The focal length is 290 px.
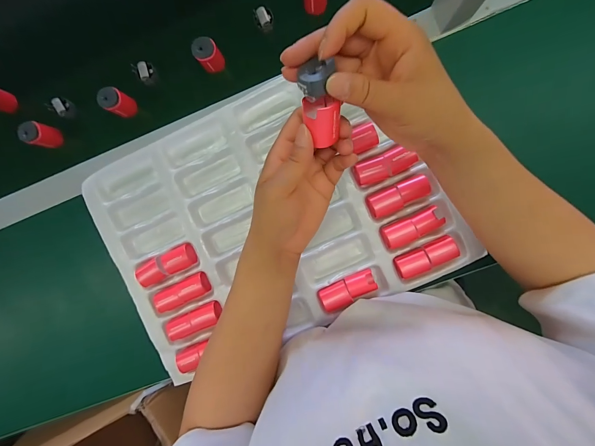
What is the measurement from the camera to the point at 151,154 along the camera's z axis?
404mm

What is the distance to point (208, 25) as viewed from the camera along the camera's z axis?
22.83 inches

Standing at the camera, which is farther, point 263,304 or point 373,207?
point 373,207

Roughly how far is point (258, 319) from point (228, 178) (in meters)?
0.201

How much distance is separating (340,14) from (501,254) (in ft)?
0.967

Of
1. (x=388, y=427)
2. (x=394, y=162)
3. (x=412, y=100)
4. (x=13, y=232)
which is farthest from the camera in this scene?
(x=13, y=232)

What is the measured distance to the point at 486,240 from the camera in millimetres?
328

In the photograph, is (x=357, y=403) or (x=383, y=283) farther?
(x=383, y=283)

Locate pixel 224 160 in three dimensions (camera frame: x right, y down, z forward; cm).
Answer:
(-10.2, -8.6, 40.7)

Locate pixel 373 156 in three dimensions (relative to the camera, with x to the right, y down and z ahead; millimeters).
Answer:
(96, -84, 368)

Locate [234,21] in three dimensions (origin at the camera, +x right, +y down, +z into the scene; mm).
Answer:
(-126, -403, 587)

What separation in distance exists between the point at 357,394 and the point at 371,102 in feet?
0.702

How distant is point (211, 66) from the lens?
39.2cm

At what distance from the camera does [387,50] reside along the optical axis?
0.699 ft

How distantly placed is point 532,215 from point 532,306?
9.1 centimetres

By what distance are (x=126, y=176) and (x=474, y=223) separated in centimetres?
44.8

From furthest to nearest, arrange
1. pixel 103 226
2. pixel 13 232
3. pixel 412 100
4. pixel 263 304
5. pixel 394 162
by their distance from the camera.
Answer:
pixel 13 232, pixel 103 226, pixel 394 162, pixel 263 304, pixel 412 100

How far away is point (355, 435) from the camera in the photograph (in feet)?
0.639

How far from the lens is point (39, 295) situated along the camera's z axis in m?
0.517

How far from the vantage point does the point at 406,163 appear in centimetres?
36.5

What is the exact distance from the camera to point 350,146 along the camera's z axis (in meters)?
0.252

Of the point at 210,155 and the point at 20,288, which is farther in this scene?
the point at 20,288

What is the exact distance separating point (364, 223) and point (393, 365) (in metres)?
0.190
